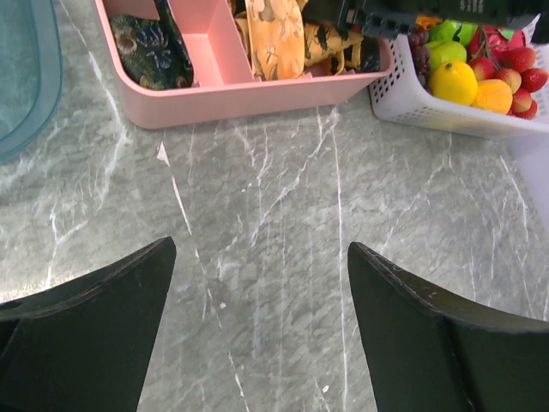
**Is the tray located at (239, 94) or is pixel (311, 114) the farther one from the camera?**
pixel (311, 114)

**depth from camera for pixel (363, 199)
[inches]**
17

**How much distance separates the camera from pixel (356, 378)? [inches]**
14

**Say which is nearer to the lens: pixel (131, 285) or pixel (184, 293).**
pixel (131, 285)

